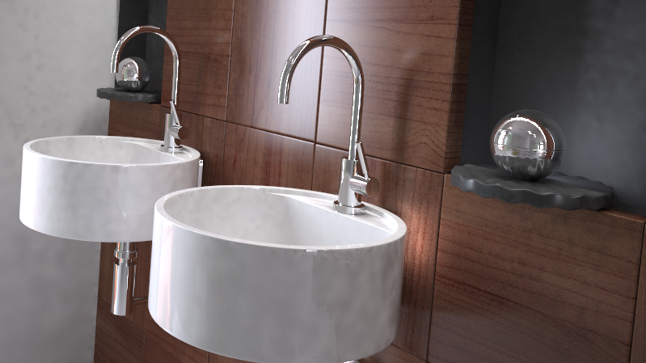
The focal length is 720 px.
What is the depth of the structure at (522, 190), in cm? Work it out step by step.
Edge pixels: (451, 181), (614, 195)
Real span ≈ 24.1 cm
Span in the image = √((614 − 451)² + (195 − 181)²) = 164 px
Distance = focal length × real span ÷ span in the image = 720 × 24.1 ÷ 164 = 105.8 cm
